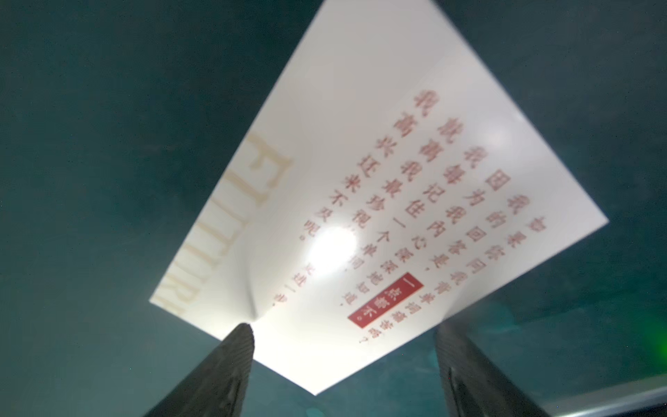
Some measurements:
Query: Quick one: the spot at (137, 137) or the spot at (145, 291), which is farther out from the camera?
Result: spot at (145, 291)
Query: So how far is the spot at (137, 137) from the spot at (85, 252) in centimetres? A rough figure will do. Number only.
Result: 7
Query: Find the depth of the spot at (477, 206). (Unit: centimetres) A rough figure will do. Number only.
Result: 7
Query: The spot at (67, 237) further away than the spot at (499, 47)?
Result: Yes.
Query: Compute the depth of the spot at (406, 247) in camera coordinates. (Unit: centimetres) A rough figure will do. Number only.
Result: 8
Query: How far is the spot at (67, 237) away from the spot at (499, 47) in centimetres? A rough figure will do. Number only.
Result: 17
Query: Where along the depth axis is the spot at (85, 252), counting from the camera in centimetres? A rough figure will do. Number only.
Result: 10
